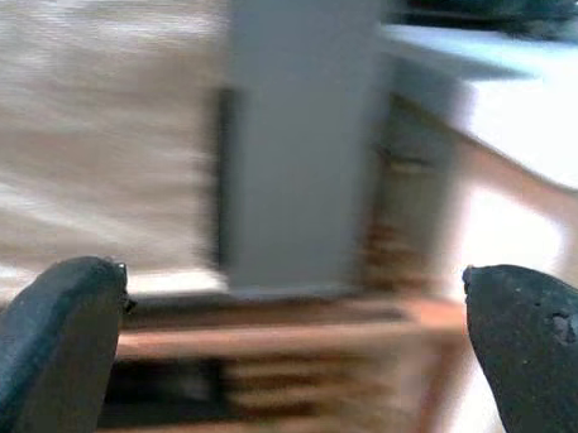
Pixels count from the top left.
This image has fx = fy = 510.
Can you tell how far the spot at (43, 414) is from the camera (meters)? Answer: 0.06
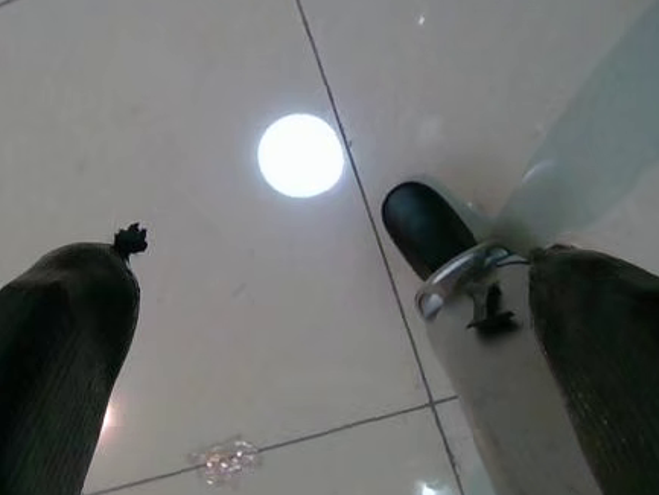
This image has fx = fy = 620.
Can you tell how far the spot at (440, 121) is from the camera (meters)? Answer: 0.67
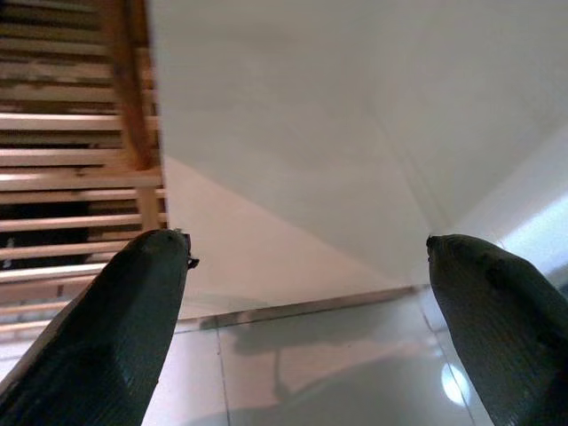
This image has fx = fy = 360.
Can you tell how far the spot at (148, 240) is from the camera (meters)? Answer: 0.09
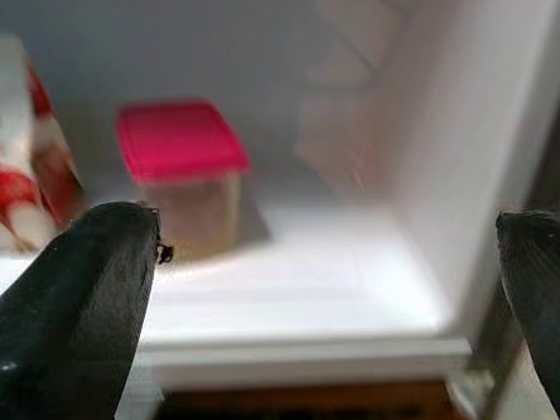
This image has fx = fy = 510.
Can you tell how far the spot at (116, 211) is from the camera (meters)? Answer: 0.09
